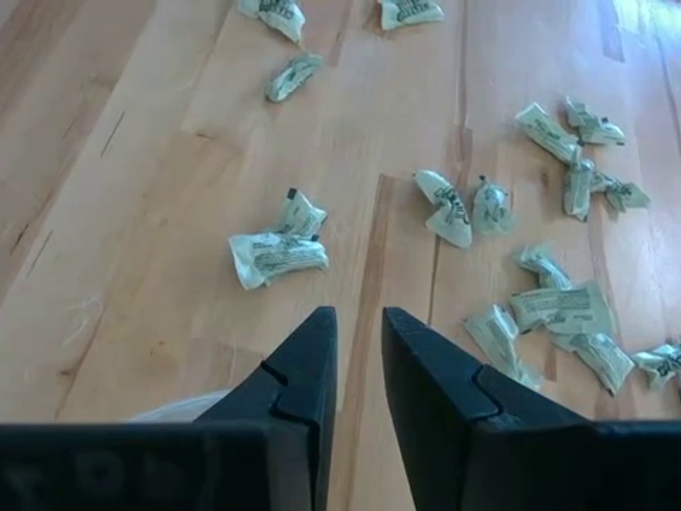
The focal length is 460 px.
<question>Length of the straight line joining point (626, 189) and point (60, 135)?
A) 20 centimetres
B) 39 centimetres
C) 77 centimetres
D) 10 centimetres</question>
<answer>B</answer>
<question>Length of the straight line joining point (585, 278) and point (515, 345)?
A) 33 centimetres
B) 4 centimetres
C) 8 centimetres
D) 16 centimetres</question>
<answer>C</answer>
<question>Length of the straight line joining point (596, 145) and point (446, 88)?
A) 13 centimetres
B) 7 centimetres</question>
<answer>A</answer>
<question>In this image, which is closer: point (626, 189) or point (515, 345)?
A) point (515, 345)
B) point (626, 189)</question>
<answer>A</answer>
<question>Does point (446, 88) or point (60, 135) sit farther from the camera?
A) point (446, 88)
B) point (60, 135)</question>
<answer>A</answer>
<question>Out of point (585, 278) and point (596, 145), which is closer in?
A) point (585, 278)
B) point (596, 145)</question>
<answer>A</answer>
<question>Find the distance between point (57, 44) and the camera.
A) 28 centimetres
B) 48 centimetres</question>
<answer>A</answer>
